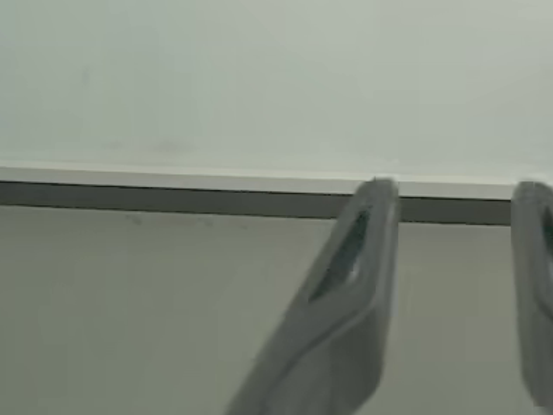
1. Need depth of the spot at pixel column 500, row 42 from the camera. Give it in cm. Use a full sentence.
The distance from the camera to the spot at pixel column 500, row 42 is 69.5 centimetres.
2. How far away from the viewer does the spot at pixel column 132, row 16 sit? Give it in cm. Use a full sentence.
The distance from the camera to the spot at pixel column 132, row 16 is 82.1 centimetres.
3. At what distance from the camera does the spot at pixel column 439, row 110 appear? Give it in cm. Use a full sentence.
Measured from the camera, the spot at pixel column 439, row 110 is 76.6 centimetres away.
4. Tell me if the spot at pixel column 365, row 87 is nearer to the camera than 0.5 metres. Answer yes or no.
No.
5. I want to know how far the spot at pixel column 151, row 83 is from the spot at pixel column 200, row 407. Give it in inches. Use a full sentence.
The spot at pixel column 151, row 83 and the spot at pixel column 200, row 407 are 14.9 inches apart.
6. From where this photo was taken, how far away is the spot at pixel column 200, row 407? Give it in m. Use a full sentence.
The spot at pixel column 200, row 407 appears at a camera distance of 0.705 metres.
